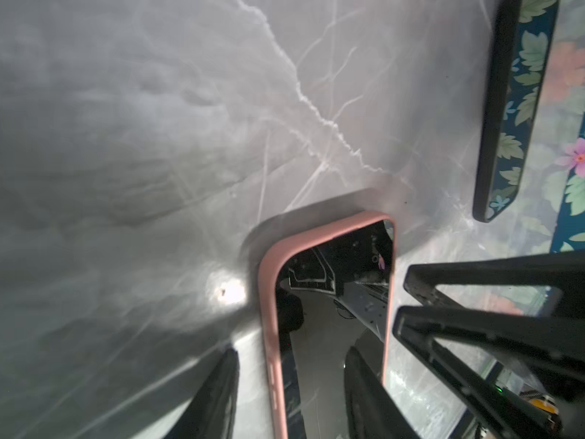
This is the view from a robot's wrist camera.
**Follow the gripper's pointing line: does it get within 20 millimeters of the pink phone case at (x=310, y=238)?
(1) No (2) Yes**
1

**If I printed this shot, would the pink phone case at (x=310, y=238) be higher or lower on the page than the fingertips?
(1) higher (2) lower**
1

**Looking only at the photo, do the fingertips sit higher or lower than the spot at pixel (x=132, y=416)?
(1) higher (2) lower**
1

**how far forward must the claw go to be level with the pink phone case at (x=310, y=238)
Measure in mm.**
22 millimeters

